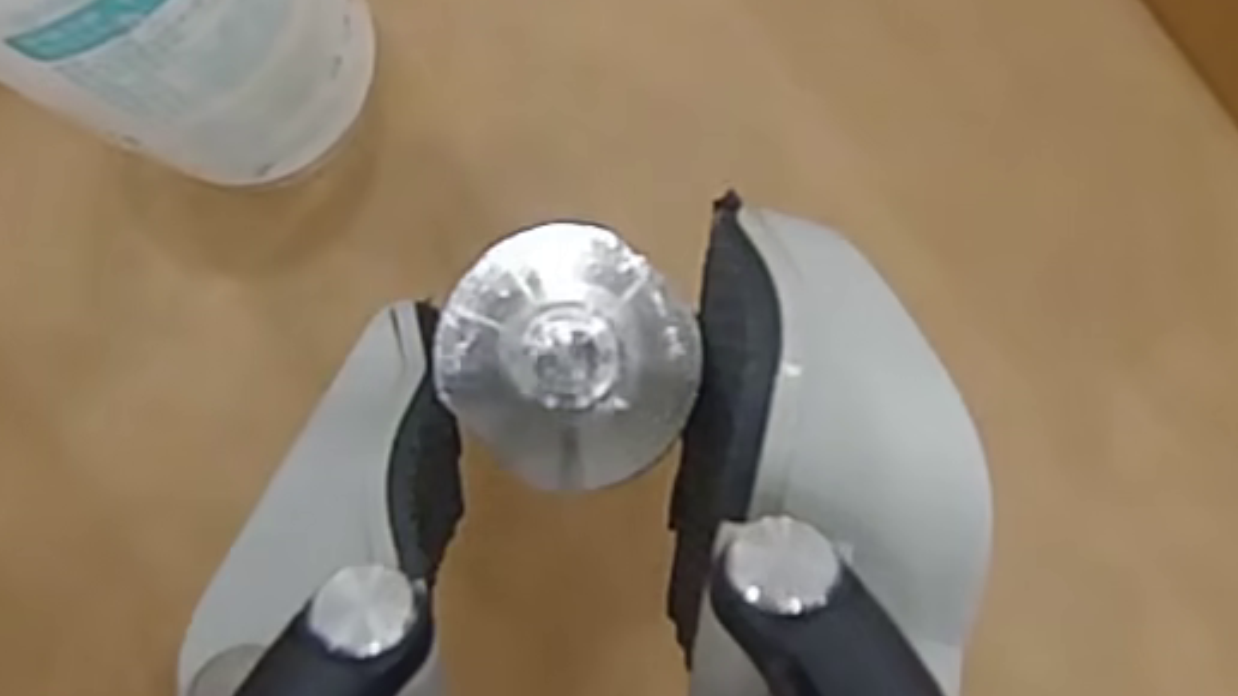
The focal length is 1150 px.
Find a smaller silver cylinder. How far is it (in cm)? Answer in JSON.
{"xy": [572, 358], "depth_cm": 10.9}
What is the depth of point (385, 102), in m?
0.17
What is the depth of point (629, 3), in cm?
16.9
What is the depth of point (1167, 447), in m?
0.16
